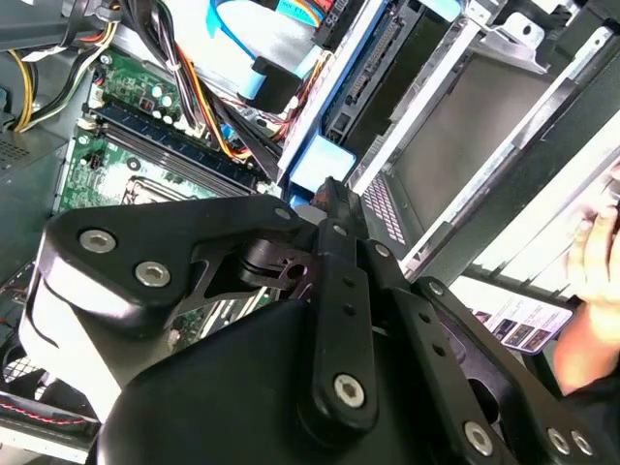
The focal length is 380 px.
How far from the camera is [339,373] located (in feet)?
0.217

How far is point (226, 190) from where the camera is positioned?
334 millimetres

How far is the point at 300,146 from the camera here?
18.7 cm

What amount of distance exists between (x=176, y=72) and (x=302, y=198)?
0.407 feet

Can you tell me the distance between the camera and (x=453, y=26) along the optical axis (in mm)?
156

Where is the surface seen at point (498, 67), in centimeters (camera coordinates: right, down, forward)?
(11.8, -10.1, 23.6)

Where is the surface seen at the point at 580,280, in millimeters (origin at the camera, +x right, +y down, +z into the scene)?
(271, 50, 379)

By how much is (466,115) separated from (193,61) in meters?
0.212

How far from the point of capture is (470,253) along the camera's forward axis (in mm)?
186

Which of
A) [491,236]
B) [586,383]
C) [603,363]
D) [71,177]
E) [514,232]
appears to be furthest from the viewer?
[586,383]

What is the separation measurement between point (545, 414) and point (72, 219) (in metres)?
0.109

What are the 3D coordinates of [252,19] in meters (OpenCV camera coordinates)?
(-0.043, -0.160, 0.289)

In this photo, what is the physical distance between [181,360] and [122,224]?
32 millimetres

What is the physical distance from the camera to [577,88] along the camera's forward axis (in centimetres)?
14.9

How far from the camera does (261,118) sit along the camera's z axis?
0.272 m

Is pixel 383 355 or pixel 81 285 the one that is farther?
pixel 383 355

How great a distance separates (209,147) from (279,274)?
22.6cm

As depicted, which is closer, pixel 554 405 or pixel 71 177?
pixel 554 405

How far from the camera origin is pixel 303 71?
0.246 m

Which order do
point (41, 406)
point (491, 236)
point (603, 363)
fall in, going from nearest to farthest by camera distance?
point (491, 236) → point (41, 406) → point (603, 363)

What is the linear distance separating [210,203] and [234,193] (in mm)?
240

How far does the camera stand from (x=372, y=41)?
0.541 ft

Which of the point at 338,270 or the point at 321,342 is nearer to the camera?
the point at 321,342
